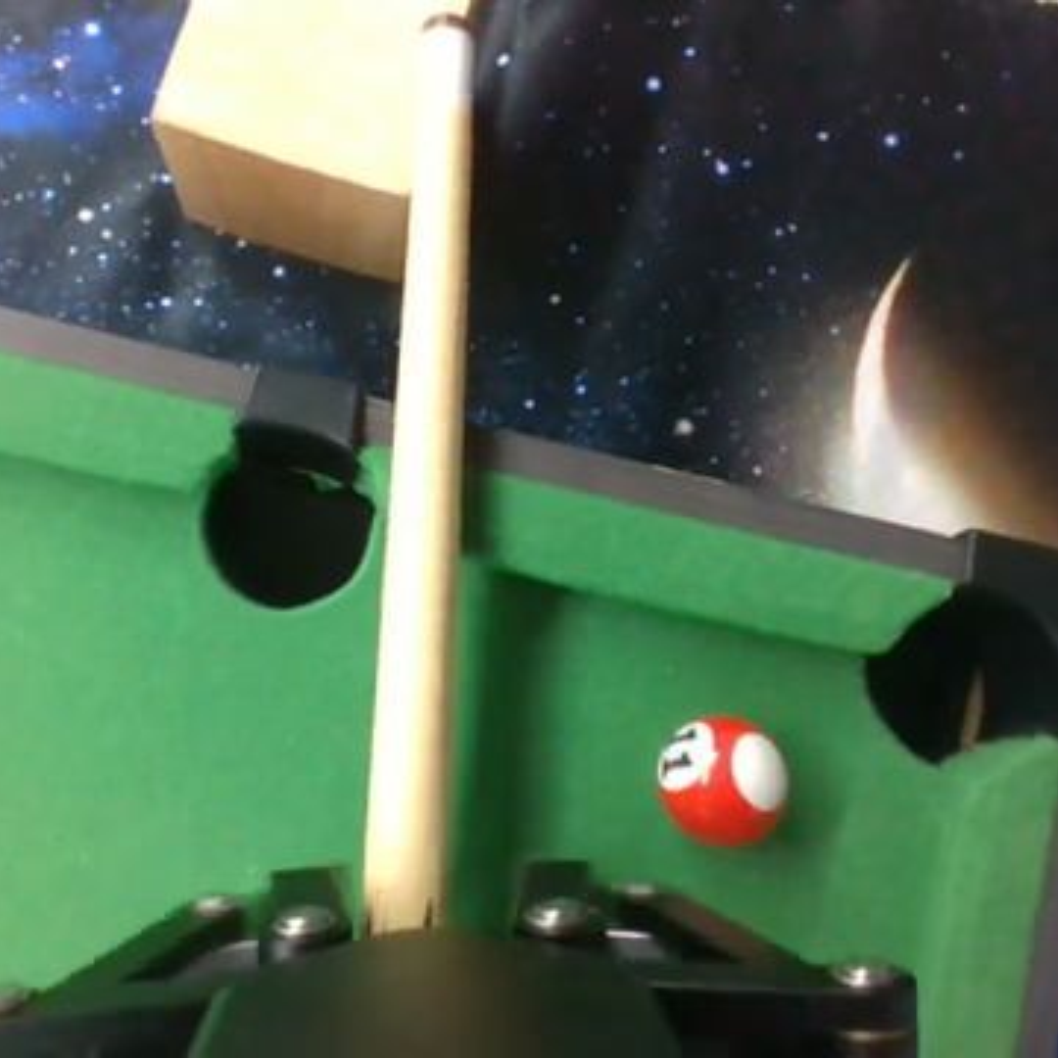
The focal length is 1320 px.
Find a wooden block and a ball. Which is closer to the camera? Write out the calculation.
Wooden block: pixel (286, 89), depth ~ 28.6 cm
Ball: pixel (718, 765), depth ~ 25.2 cm
Comparison: 25.2 < 28.6
Closer to the camera: ball
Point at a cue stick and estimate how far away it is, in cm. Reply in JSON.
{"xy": [409, 750], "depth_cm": 21.7}
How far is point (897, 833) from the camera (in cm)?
27.5
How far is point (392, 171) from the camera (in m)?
0.285
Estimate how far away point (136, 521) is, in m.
0.275
